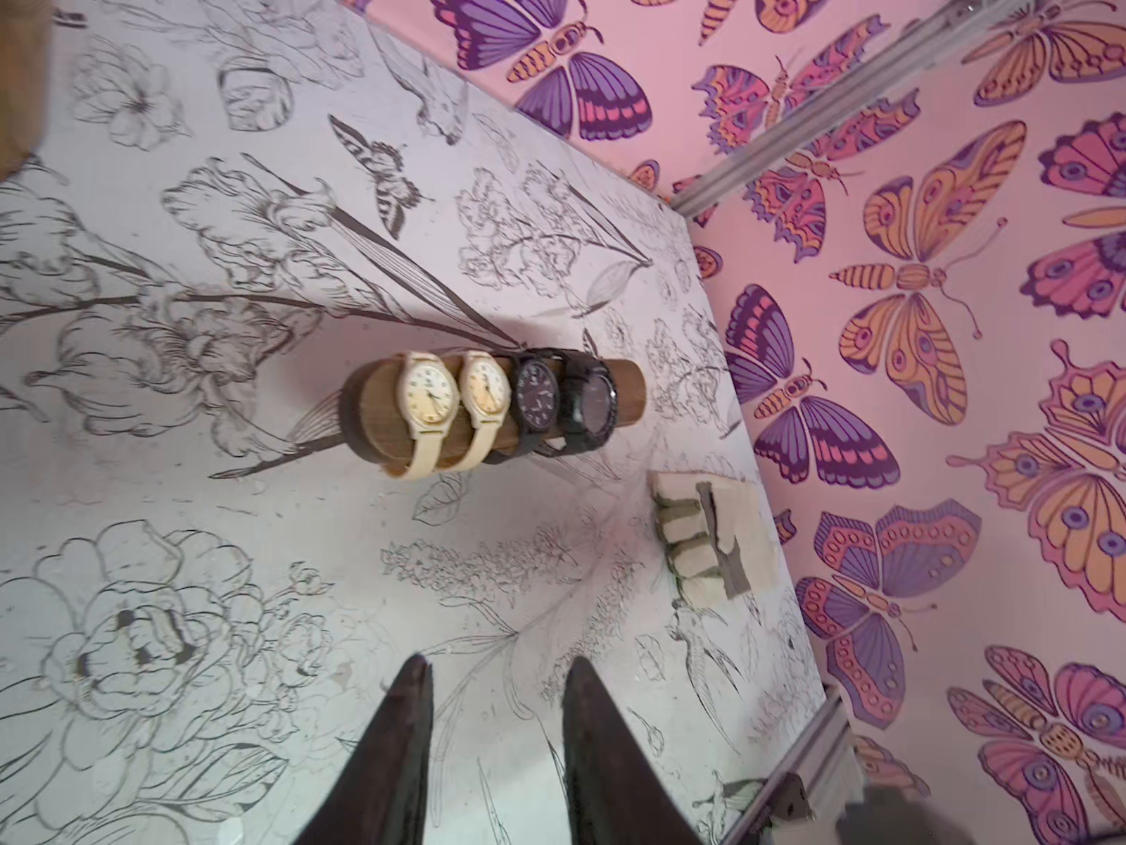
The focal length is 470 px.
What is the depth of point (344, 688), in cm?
25.4
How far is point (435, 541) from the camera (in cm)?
31.4
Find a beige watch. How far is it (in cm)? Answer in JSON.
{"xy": [428, 394], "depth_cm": 22.8}
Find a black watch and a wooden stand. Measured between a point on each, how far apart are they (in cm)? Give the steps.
Black watch: at (535, 391), depth ≈ 28.2 cm
Wooden stand: at (376, 432), depth ≈ 21.6 cm
Offset in the image plane ≈ 8.0 cm
Depth offset = 28.2 - 21.6 = 6.6 cm
Straight-line distance = sqrt(offset in the image plane^2 + depth offset^2) = sqrt(8.0^2 + 6.6^2) = 10.4 cm
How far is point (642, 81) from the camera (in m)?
0.59
